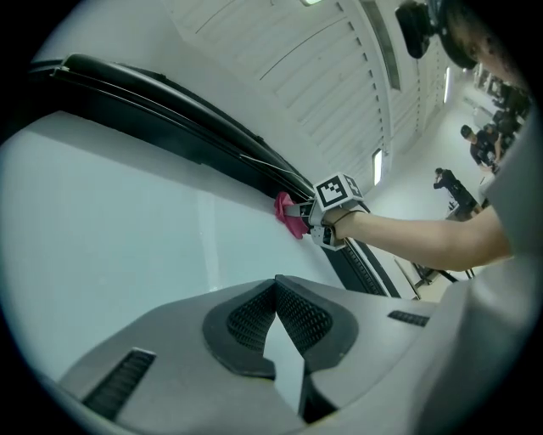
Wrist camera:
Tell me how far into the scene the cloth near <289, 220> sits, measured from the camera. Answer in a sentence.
Measured from the camera, the cloth near <289, 220> is 35.4 cm away.
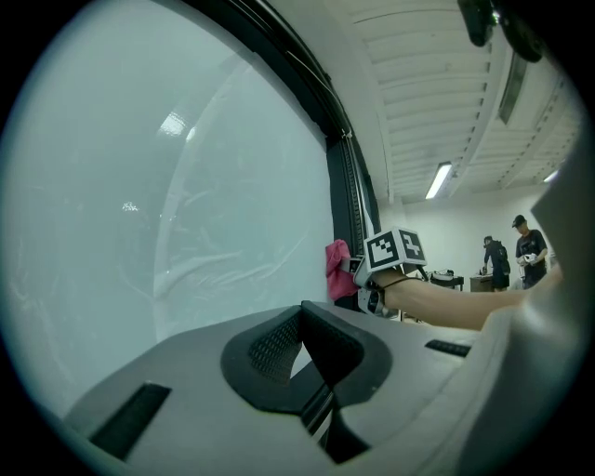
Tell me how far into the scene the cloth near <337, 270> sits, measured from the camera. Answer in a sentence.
Measured from the camera, the cloth near <337, 270> is 34.6 cm away.
